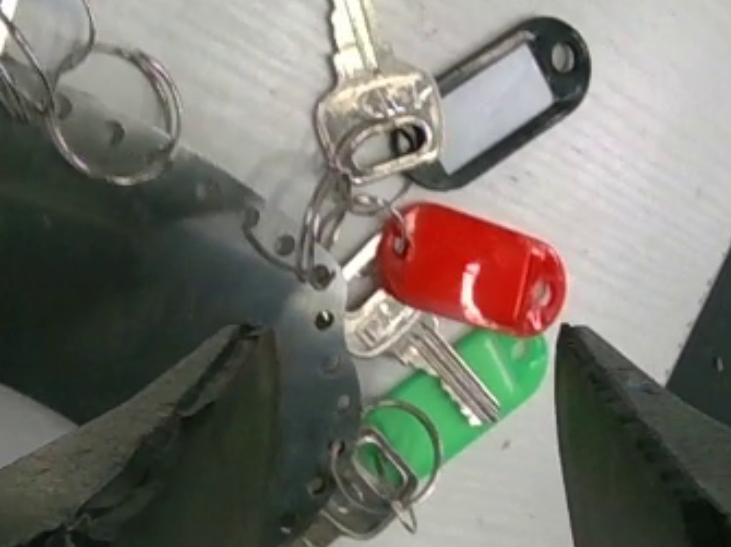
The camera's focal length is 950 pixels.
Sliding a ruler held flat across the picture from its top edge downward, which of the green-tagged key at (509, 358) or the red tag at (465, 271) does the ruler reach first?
The red tag.

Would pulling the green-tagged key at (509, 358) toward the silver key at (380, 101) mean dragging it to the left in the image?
Yes.

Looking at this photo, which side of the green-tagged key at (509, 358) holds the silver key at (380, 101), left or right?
Left.

